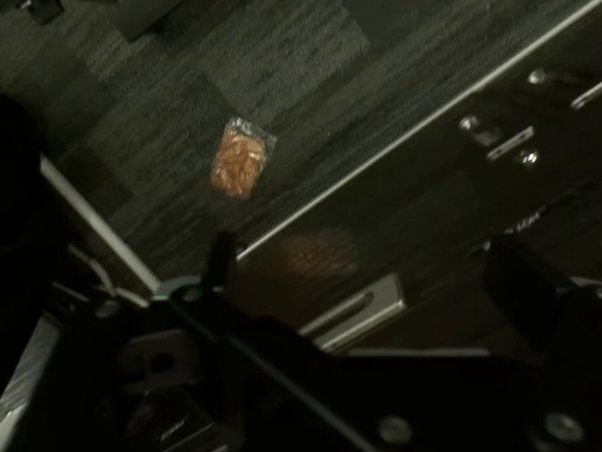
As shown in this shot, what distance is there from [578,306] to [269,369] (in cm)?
7.7

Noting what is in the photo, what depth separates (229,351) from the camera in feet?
0.299

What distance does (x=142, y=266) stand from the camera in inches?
47.95

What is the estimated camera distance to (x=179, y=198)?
3.778 ft

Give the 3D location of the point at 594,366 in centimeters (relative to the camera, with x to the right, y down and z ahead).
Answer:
(5.3, 2.5, 8.5)

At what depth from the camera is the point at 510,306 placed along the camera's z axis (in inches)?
5.84

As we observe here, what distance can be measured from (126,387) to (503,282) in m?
0.119

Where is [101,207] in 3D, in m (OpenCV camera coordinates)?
(-0.517, -0.048, 1.172)

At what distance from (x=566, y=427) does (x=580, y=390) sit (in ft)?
0.034

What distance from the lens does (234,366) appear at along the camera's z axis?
93 mm

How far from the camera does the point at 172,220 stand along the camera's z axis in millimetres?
1172

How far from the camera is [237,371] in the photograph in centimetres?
9.3

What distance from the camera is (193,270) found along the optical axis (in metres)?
1.220

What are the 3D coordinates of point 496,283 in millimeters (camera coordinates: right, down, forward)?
(66, 19, 158)

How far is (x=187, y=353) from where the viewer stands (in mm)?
114
